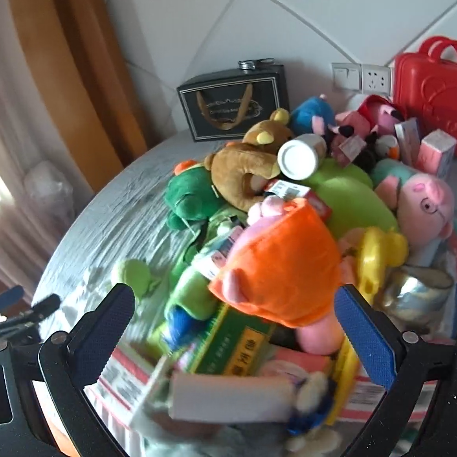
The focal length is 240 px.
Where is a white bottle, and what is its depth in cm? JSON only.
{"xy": [298, 158], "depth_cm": 28.4}
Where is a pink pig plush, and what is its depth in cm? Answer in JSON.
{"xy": [424, 202], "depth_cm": 23.9}
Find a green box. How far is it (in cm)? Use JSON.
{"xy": [232, 347], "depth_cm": 20.4}
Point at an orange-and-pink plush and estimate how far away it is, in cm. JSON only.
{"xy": [279, 261], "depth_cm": 18.2}
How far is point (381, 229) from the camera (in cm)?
22.6
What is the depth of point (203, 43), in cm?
56.4
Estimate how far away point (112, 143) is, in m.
0.76
